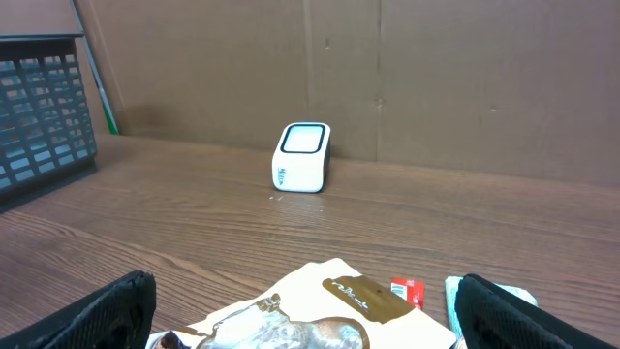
> Which gripper-frame move puts the fingers right at the beige snack pouch, in millimeters? Use a full sentence.
My fingers reach the beige snack pouch once I move 16mm to the right, 158mm down and 135mm forward.
> Which gripper-frame move puts the fingers right at the small red packet, in millimeters? Use a full sentence.
My fingers reach the small red packet once I move 104mm to the right, 175mm down and 176mm forward.
> Along the viewing direction, how far away is the white barcode scanner, in millimeters? Use a full sentence.
The distance between the lens and the white barcode scanner is 526mm.
> Side offset from my fingertips to the white barcode scanner, in millimeters? Use a full sentence.
Measured left/right from the fingertips, the white barcode scanner sits 14mm to the left.
